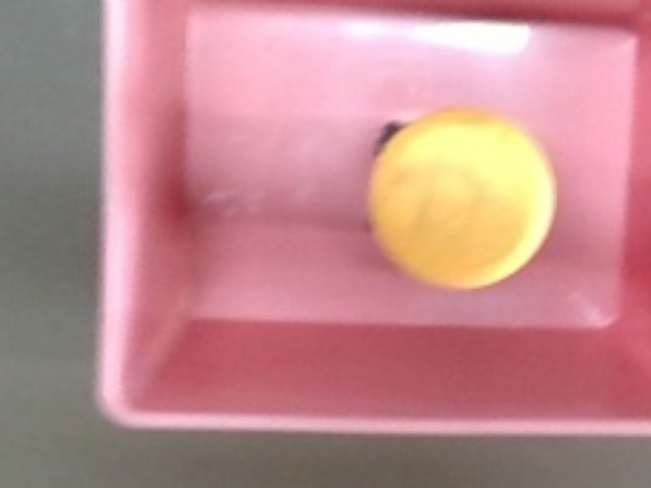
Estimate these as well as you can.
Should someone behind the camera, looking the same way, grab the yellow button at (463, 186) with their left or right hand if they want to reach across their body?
left
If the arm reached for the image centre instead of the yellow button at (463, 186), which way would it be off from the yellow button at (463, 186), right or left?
left
